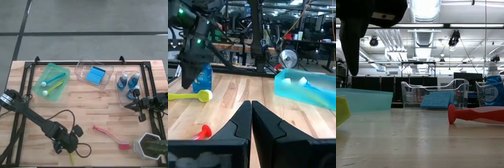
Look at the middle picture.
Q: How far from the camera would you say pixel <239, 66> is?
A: about 0.88 meters
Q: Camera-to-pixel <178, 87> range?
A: about 0.55 meters
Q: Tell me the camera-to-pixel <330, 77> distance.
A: about 0.67 meters
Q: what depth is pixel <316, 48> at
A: about 4.41 meters
